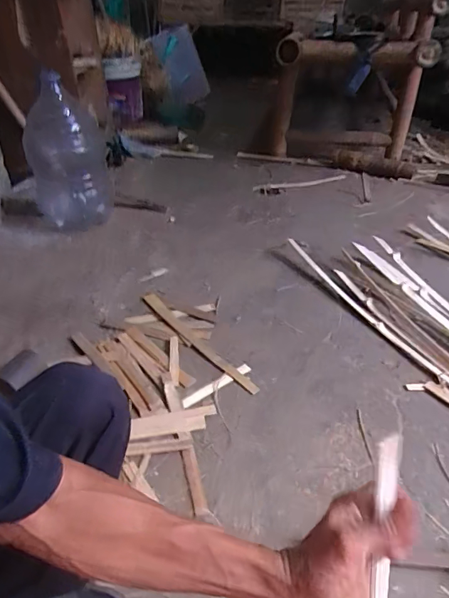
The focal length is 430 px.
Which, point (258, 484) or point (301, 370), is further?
point (301, 370)

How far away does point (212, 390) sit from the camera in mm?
870

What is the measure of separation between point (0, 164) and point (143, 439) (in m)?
1.303

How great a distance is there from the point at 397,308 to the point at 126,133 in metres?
1.578

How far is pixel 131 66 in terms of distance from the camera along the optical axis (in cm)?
220.2

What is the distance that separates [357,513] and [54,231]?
4.432ft

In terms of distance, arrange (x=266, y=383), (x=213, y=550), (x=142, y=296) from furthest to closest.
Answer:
(x=142, y=296) > (x=266, y=383) > (x=213, y=550)

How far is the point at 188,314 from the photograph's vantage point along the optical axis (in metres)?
1.065

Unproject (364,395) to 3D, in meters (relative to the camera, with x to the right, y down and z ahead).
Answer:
(0.276, 0.191, 0.853)

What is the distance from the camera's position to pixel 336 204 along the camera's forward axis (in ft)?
5.428

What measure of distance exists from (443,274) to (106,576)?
1.210 m

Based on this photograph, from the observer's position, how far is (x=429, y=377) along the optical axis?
90.4cm

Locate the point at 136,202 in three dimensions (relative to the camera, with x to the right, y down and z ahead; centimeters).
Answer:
(-33.1, -36.1, 162.7)

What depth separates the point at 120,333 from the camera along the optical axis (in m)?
0.994

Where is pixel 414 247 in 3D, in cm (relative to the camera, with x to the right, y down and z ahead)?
(60.1, -16.2, 137.3)

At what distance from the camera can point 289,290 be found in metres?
1.162

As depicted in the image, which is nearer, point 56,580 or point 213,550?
point 213,550

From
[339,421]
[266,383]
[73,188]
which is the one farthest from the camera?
[73,188]

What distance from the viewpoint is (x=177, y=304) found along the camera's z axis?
110.7 cm

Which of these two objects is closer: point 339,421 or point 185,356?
point 339,421

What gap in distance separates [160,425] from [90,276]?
61.3cm

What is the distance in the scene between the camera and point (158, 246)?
1366 mm

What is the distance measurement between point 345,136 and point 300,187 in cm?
45.4
